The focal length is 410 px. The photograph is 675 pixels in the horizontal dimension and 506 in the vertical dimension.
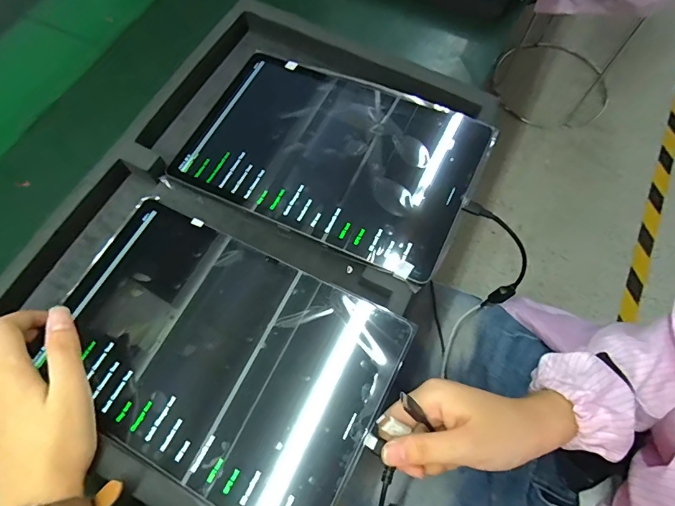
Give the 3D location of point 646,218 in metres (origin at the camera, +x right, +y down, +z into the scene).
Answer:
(0.920, -0.103, 1.216)

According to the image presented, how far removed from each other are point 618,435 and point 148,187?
0.42 m

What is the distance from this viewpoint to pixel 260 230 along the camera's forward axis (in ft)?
1.16

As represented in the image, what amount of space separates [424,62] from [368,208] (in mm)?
217

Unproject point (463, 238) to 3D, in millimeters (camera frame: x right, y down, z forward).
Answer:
(365, -43, 1188)

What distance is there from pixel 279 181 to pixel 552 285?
1.01 meters

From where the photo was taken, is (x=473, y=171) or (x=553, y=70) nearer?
(x=473, y=171)

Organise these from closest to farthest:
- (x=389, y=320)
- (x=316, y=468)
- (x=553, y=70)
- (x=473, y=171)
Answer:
1. (x=316, y=468)
2. (x=389, y=320)
3. (x=473, y=171)
4. (x=553, y=70)

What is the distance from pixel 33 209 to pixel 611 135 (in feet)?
5.01

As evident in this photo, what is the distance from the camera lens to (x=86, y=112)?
0.45m

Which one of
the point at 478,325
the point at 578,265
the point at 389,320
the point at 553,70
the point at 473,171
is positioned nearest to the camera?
the point at 389,320

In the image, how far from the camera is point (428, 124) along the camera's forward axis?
37.4cm

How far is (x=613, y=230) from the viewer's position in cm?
121.8

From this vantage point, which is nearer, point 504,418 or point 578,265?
point 504,418

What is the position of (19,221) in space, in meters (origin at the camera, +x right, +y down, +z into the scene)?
(-0.326, -0.032, 0.418)

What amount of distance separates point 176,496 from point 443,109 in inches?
14.75

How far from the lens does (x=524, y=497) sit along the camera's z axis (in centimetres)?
40.0

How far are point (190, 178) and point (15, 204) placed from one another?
19.9 cm

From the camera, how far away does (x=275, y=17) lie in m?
0.42

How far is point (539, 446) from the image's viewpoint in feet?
0.91

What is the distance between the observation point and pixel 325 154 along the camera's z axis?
367 millimetres

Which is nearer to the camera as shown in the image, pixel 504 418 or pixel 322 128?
pixel 504 418

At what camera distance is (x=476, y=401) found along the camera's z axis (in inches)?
11.13
